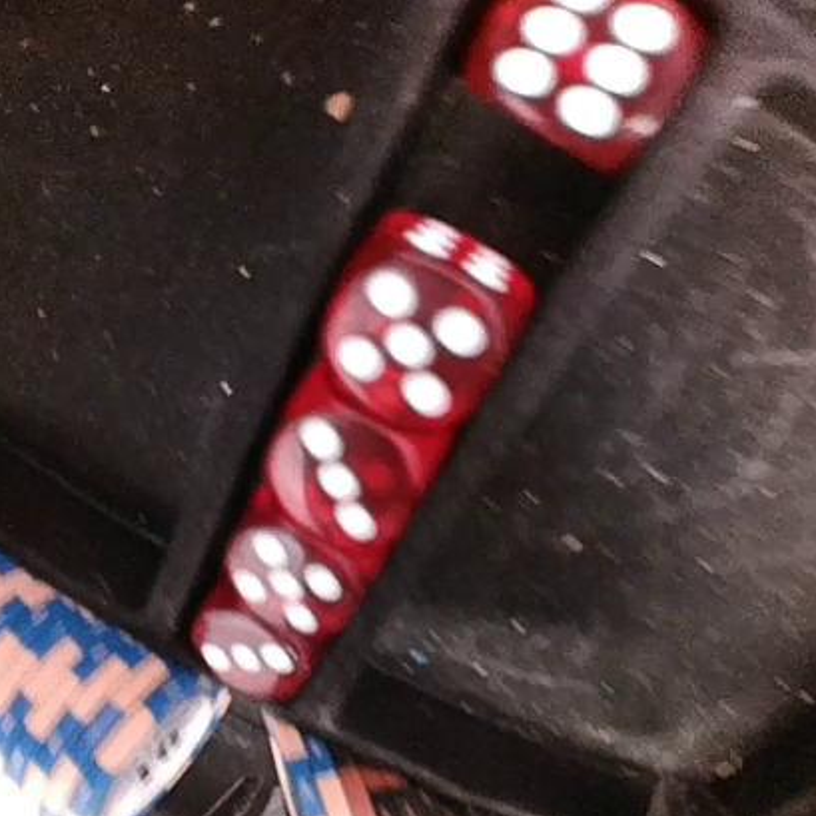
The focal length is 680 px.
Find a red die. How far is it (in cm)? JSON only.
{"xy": [427, 312], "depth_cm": 5.8}
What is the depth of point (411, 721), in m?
0.097
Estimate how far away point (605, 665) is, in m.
0.095
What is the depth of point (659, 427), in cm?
7.6
